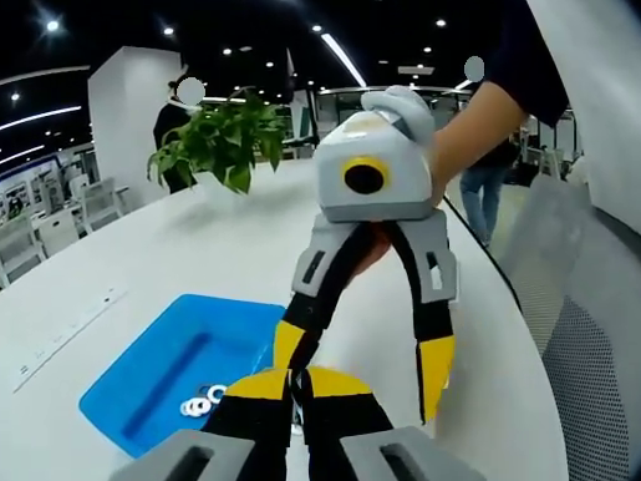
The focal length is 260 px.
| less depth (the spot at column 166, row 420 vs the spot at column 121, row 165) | the spot at column 166, row 420 |
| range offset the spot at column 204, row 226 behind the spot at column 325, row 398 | 0.55 m |
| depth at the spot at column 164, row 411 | 0.16 m |
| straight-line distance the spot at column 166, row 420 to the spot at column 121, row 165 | 3.44 m |
